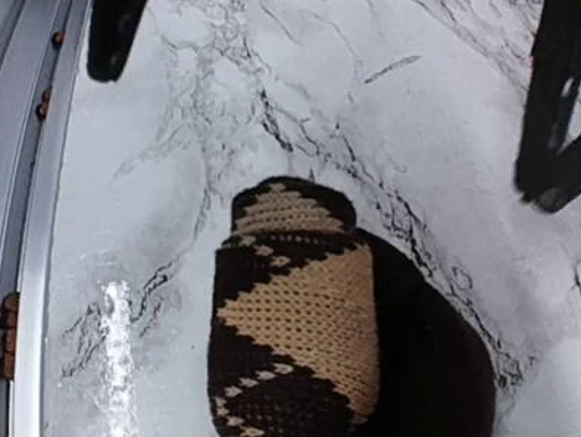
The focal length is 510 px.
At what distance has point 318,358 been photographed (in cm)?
8.6

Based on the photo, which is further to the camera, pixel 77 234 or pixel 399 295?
pixel 77 234

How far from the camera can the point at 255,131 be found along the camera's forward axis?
16.5 cm

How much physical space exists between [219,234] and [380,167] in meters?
0.054

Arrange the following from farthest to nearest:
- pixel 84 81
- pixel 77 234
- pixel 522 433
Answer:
pixel 84 81 → pixel 77 234 → pixel 522 433

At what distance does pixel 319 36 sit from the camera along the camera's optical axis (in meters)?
0.194

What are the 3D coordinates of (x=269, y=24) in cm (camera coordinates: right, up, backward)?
(-0.8, 8.0, -19.9)

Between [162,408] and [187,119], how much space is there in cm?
9.6

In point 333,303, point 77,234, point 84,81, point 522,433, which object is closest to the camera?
point 333,303

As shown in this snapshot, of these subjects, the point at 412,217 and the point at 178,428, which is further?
the point at 412,217

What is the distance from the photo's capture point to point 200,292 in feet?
0.437

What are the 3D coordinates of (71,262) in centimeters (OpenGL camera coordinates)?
(-6.3, -1.3, -13.8)

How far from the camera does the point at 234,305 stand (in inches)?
3.67

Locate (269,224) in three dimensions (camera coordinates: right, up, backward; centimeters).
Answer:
(-0.4, -0.1, -9.8)

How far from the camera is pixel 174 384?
0.119 metres

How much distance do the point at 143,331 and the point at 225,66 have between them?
0.105m

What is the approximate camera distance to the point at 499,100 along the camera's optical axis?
0.175m

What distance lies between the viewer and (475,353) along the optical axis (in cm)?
11.2

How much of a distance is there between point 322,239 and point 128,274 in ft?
0.218

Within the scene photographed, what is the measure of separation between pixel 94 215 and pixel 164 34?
0.297 ft

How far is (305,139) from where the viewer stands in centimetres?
16.3

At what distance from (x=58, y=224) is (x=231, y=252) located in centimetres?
7.6

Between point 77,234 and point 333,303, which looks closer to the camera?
point 333,303
